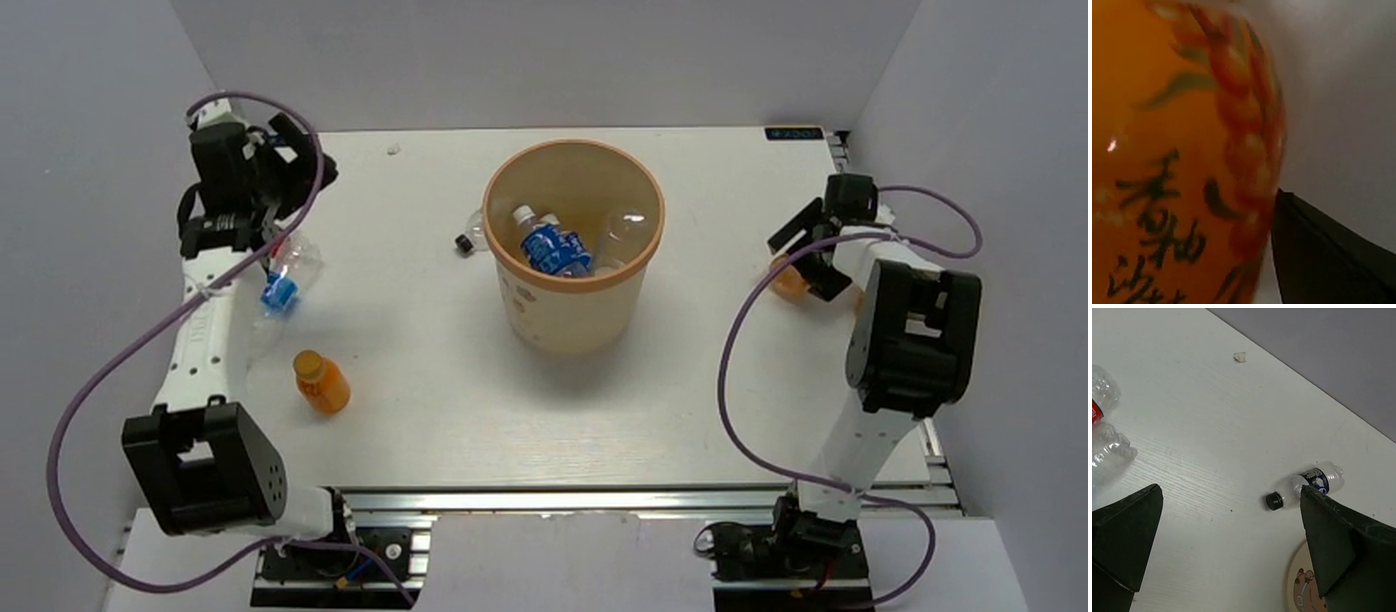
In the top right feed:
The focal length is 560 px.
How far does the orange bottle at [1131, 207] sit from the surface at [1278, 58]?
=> Approx. 66 mm.
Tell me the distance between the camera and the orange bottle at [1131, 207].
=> Approx. 101 mm.
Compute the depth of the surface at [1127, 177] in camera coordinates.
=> Approx. 100 mm.
